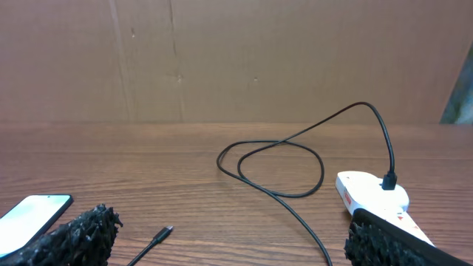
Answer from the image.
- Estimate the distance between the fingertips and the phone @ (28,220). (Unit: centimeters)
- Close to 37.8 centimeters.
